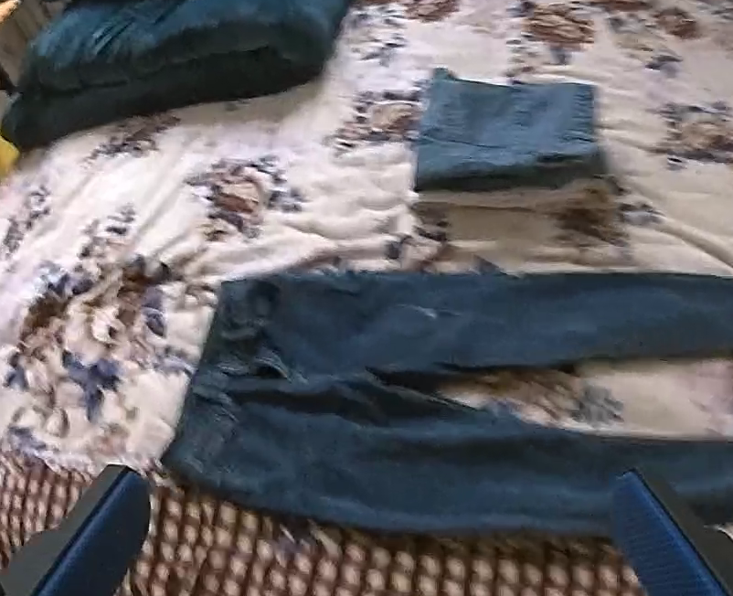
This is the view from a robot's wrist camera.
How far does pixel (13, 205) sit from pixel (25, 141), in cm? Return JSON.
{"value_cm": 18.6}
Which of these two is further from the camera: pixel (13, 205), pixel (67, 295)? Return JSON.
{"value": "pixel (13, 205)"}
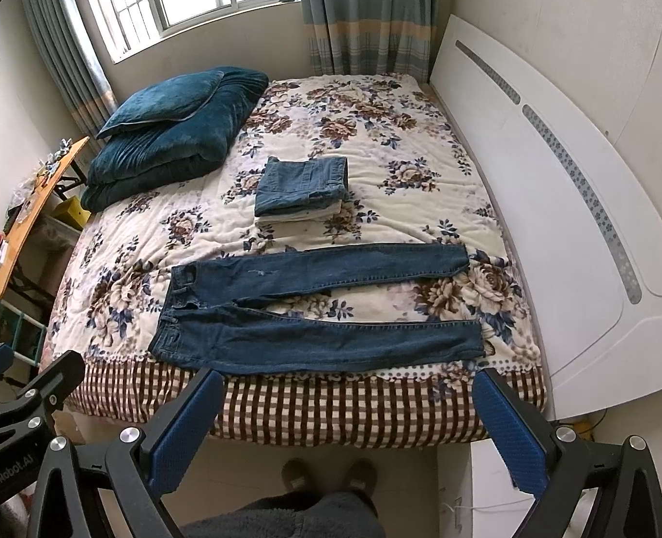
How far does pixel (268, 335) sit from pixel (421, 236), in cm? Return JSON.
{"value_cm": 49.4}
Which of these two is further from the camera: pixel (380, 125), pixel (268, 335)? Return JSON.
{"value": "pixel (380, 125)"}
